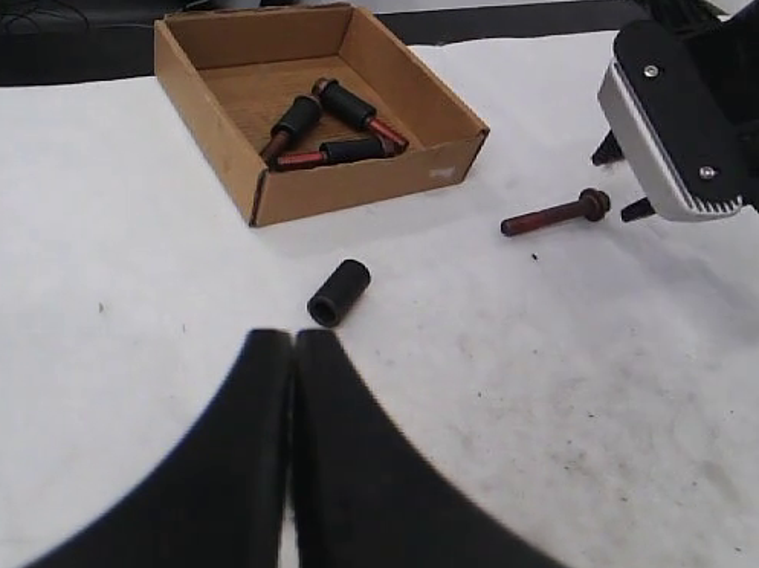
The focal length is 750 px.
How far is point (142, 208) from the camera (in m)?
0.40
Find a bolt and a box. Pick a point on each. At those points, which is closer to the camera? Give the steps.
Bolt: pixel (593, 203), depth ≈ 45.5 cm
Box: pixel (232, 69), depth ≈ 51.3 cm
Comparison: 45.5 < 51.3
Closer: bolt
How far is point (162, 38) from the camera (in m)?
0.46
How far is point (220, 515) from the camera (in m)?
0.07
